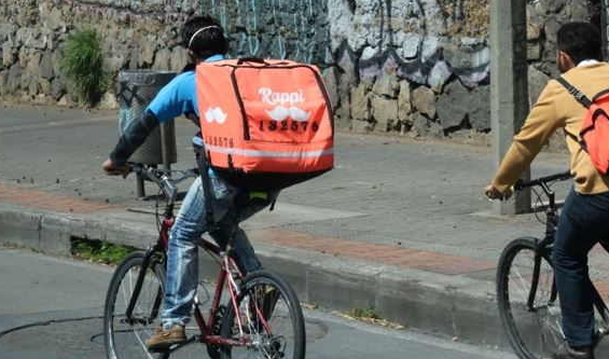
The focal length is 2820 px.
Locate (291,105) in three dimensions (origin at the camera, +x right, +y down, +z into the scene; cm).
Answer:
(-5, -31, 1165)

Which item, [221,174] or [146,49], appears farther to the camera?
[146,49]

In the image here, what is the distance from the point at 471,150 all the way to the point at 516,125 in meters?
7.74

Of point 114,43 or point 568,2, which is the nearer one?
point 568,2

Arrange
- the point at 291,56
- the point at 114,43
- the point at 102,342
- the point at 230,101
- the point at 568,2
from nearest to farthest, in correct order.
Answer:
the point at 230,101, the point at 102,342, the point at 568,2, the point at 291,56, the point at 114,43

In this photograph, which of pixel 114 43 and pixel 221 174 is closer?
pixel 221 174

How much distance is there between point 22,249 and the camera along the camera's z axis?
2246 cm

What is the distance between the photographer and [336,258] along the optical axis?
17.6 m

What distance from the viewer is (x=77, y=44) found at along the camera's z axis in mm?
40774

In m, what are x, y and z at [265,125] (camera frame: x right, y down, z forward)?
(-0.16, -0.22, 11.54)

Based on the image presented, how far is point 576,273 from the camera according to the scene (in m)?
12.5

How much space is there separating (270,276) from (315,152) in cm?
56

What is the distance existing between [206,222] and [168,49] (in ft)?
85.9

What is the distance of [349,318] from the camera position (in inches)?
653

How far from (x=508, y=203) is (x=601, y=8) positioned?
6.57 m

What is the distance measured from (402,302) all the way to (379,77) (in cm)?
1600

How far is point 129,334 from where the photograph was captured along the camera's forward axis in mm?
13405

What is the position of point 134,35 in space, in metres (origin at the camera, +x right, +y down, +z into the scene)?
(-2.40, -2.04, 39.80)

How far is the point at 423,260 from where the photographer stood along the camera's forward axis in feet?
57.4

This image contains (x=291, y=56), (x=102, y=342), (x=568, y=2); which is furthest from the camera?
(x=291, y=56)

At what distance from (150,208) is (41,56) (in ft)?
69.0

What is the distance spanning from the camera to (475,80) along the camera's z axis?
2956 cm

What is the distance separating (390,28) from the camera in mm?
31507
